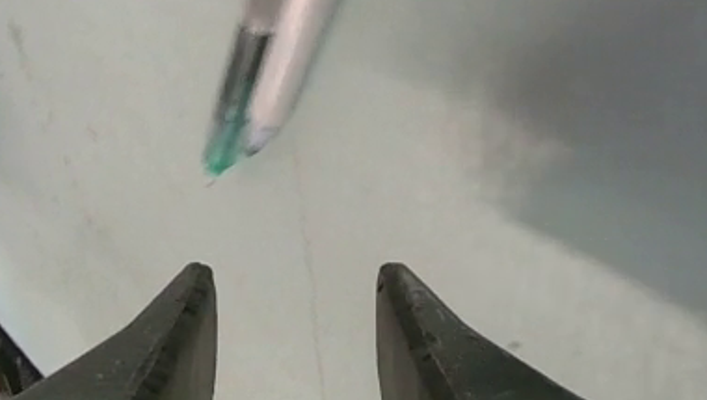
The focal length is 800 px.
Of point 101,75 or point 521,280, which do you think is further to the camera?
point 101,75

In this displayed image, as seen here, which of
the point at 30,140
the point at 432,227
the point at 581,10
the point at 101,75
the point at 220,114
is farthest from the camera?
the point at 30,140

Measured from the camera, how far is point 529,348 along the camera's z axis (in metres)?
0.162

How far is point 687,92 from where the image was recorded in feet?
0.378

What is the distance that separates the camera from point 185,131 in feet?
0.759

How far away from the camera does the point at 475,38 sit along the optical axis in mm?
139

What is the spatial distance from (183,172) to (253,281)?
0.132 feet

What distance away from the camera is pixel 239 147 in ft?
0.675

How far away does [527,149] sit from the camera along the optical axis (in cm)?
14.1

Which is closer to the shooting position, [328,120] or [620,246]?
[620,246]

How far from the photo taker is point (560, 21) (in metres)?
0.125

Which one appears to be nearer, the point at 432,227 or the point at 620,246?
the point at 620,246

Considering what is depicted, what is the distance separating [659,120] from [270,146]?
0.104 metres

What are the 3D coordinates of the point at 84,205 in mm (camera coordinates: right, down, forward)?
(-111, 2, 322)

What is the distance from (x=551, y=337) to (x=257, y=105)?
0.082 metres

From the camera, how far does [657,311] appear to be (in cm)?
13.5

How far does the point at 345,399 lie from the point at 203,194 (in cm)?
7.3

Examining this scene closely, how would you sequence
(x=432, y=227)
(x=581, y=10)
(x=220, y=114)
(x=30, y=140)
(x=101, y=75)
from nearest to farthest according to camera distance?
(x=581, y=10)
(x=432, y=227)
(x=220, y=114)
(x=101, y=75)
(x=30, y=140)

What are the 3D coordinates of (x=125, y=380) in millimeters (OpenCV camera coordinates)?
(-26, 20, 90)

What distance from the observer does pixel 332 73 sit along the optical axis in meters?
0.171

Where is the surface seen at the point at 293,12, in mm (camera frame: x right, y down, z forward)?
(-13, -38, 161)

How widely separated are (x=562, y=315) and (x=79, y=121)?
20.3 centimetres

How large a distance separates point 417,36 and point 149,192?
0.479ft
